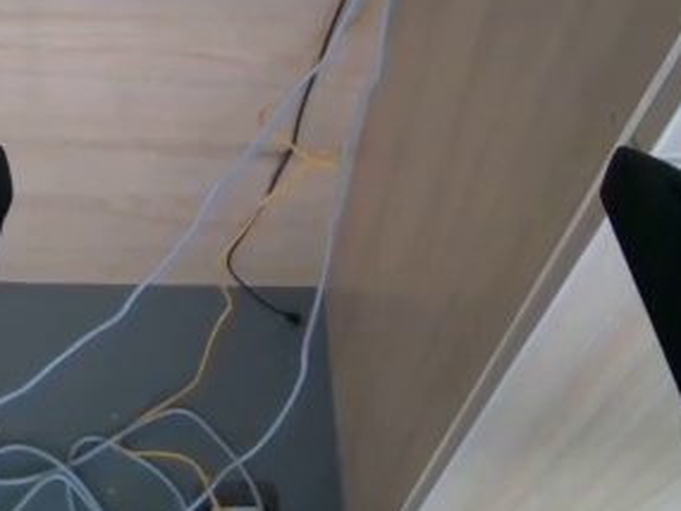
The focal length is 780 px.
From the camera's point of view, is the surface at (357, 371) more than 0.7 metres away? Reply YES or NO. YES
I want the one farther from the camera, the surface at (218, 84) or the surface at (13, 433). surface at (13, 433)
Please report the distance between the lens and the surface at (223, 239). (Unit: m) 1.241
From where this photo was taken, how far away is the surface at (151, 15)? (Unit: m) 0.912
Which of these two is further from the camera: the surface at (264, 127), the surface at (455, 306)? surface at (264, 127)
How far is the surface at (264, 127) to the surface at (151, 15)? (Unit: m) 0.221
